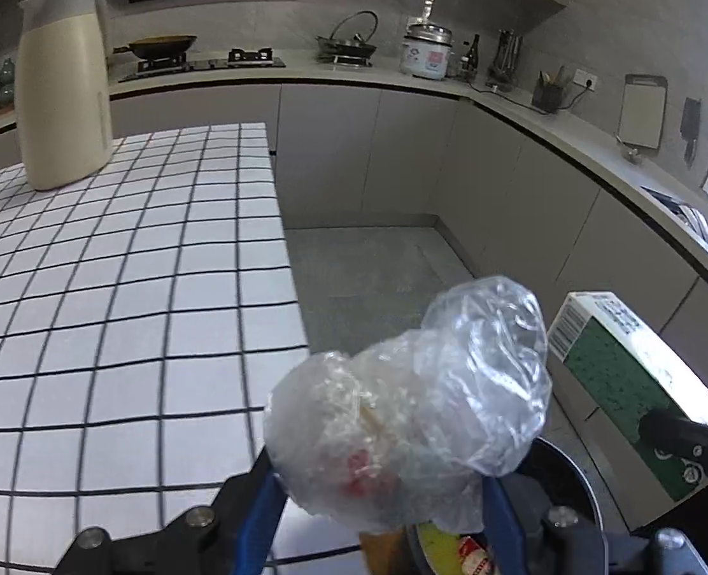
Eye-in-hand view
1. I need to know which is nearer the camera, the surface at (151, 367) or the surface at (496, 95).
the surface at (151, 367)
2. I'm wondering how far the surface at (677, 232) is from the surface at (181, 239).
1088 millimetres
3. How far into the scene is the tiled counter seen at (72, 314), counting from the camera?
214 millimetres
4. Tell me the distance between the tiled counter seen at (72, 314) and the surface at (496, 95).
2035 millimetres
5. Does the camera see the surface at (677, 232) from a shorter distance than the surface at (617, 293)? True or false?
true
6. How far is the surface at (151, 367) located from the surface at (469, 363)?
176 millimetres
